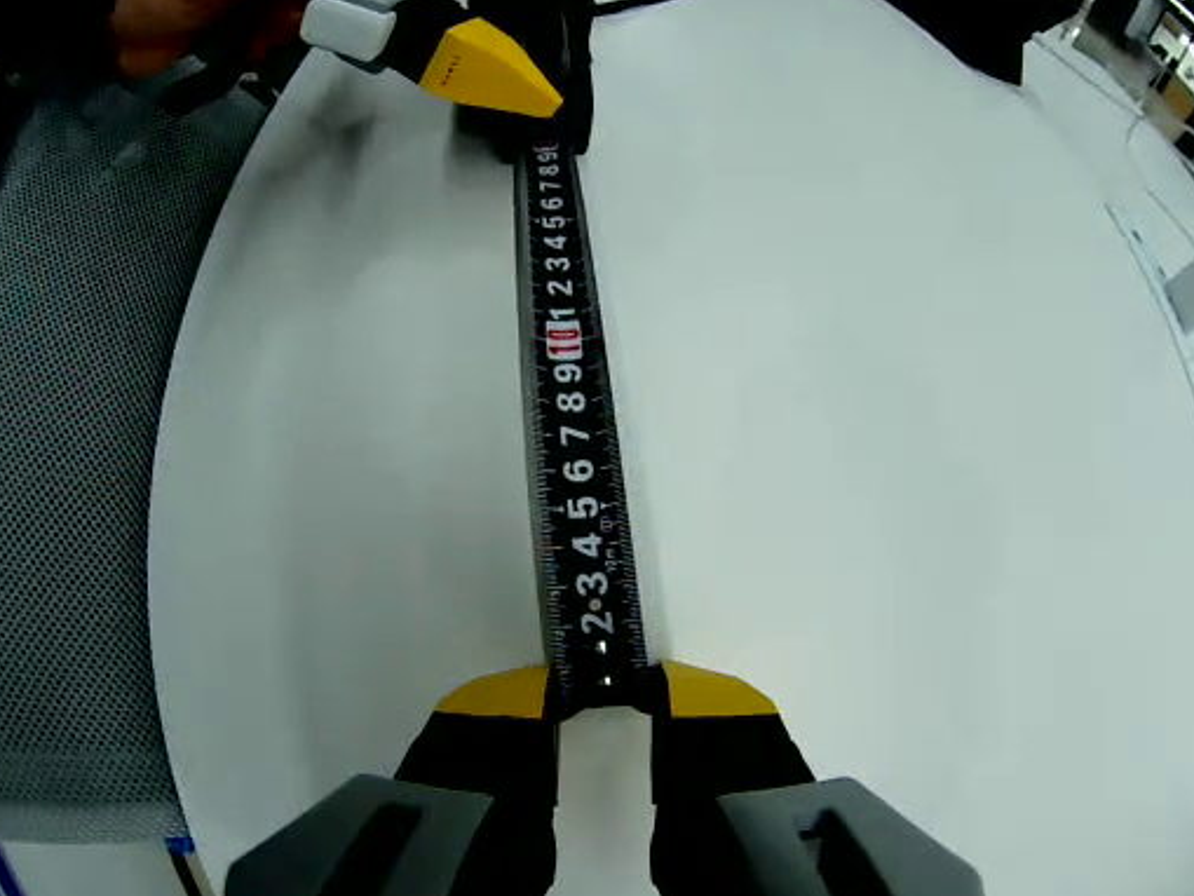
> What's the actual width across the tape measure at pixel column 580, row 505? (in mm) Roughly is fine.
23 millimetres
